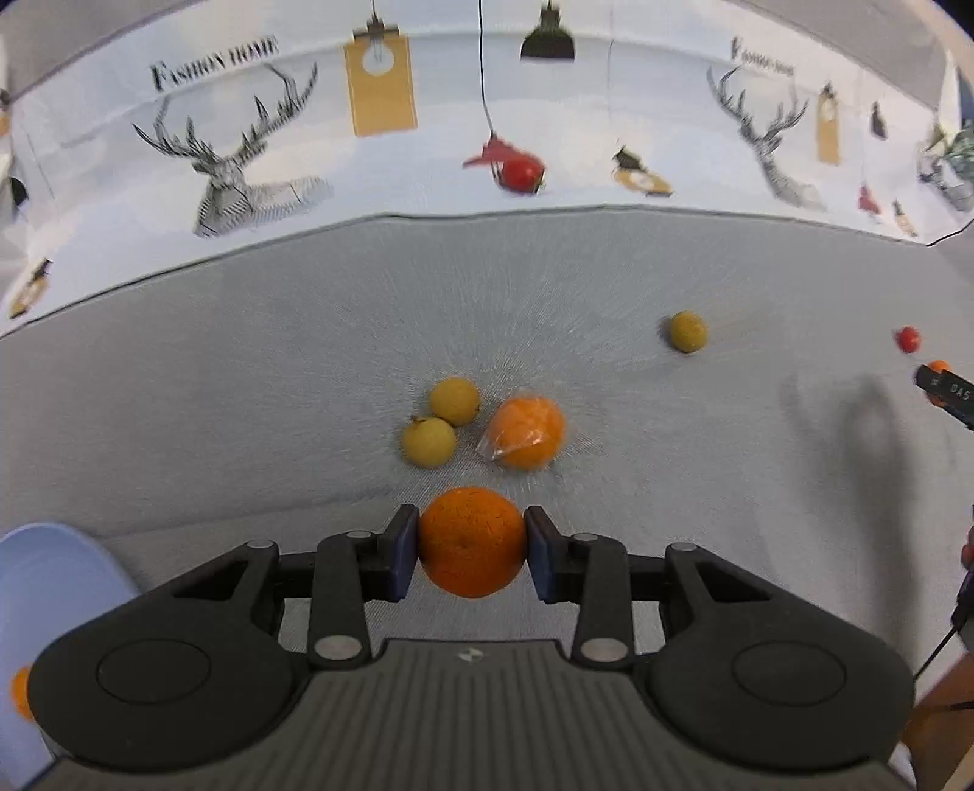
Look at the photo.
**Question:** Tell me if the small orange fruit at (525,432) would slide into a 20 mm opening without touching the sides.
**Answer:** no

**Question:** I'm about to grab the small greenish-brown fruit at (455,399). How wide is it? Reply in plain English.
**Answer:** Close to 25 mm.

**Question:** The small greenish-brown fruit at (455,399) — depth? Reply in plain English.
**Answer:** Roughly 223 mm from the viewpoint.

